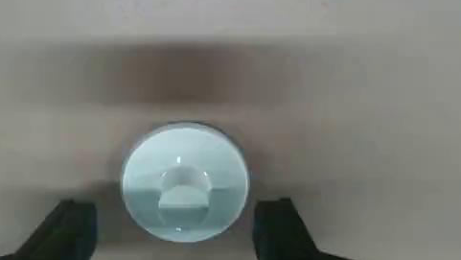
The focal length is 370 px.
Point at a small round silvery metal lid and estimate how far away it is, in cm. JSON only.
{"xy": [184, 174], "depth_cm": 16.8}
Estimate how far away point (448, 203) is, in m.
0.187
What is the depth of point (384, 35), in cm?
16.8
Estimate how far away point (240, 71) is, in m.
0.170
